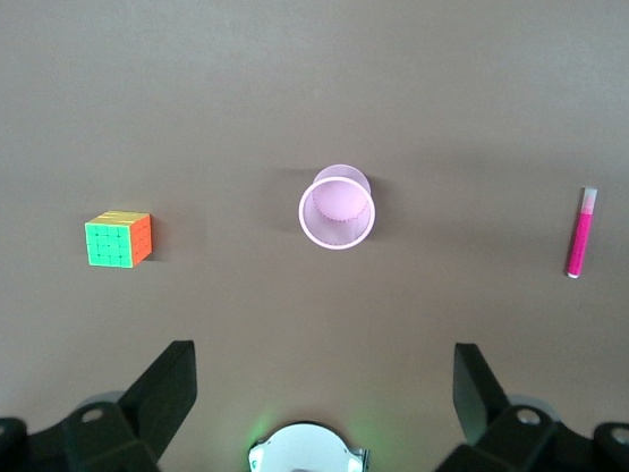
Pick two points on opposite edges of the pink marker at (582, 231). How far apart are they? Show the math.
Real size ≈ 13.2 cm
Edges: (573, 277), (591, 187)
Size in pixels = √((591 − 573)² + (277 − 187)²) = 92 px
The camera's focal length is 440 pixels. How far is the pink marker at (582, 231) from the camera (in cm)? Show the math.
Depth = focal length × real size ÷ size in pixels = 440 × 13.2 ÷ 92 = 63.1 cm
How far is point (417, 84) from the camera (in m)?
0.58
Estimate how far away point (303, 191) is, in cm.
61.7
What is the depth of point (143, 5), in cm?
55.9
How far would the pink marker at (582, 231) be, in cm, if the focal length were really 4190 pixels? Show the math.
Depth = focal length × real size ÷ size in pixels = 4190 × 13.2 ÷ 92 = 601.2 cm
